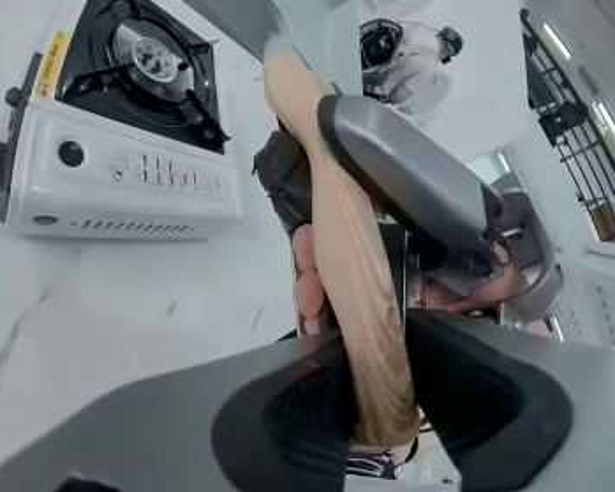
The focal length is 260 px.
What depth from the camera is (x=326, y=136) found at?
9.1cm

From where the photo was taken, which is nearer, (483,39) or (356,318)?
(356,318)

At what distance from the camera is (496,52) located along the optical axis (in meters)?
1.84

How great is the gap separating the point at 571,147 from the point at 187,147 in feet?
17.05

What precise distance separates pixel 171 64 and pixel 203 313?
14.45 inches

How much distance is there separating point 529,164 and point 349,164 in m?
4.87

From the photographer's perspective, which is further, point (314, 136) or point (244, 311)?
point (244, 311)

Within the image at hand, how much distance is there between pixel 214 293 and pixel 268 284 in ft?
0.42

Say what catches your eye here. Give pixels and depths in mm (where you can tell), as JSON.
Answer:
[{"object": "handle", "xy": [356, 277], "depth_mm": 93}, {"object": "stove", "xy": [118, 129]}]

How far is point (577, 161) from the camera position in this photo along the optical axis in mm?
2680

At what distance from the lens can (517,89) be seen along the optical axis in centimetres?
185.5

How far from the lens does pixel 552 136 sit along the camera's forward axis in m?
2.87

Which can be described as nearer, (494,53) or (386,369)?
(386,369)

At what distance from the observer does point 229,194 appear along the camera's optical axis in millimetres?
393

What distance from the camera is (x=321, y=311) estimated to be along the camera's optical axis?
0.360 ft

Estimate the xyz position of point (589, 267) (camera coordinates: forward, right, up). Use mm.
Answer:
(2529, 3945, -585)

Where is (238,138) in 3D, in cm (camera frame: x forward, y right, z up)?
(59.6, -16.7, 23.8)

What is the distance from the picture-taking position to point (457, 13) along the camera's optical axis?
1.91 metres
